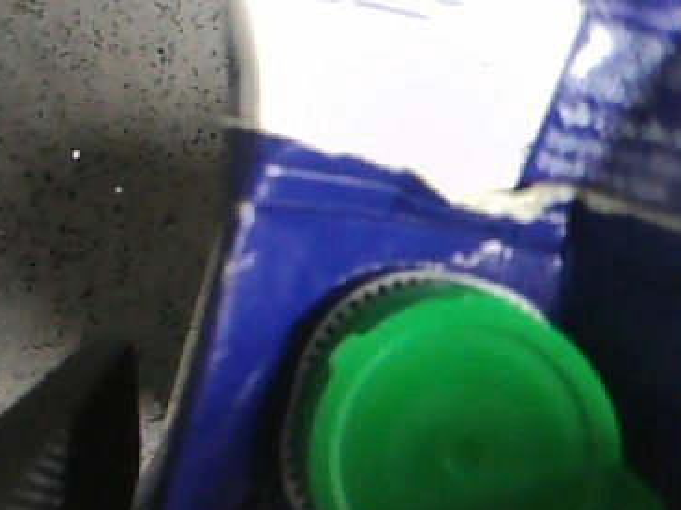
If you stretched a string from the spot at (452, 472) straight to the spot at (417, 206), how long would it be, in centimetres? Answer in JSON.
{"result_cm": 3}
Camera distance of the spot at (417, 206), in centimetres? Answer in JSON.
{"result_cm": 10}
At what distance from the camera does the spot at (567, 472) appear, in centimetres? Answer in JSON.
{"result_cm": 9}
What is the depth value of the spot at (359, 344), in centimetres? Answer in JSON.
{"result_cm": 9}
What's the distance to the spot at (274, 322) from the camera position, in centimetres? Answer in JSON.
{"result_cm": 9}
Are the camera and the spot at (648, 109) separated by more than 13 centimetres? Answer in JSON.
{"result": false}
